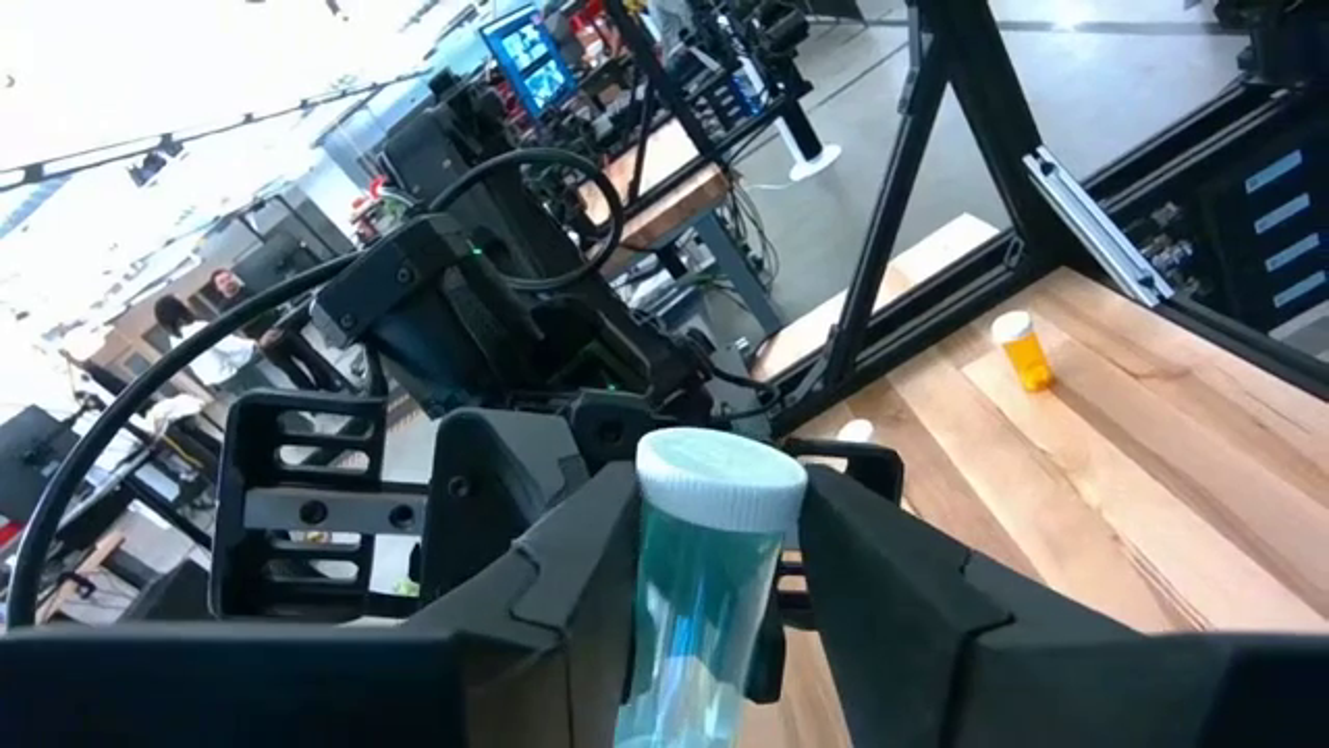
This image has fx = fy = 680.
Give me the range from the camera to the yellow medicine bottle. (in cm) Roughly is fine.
48 centimeters.

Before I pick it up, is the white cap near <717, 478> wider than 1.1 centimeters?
Yes.

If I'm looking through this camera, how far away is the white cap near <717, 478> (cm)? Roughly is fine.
10 centimeters.

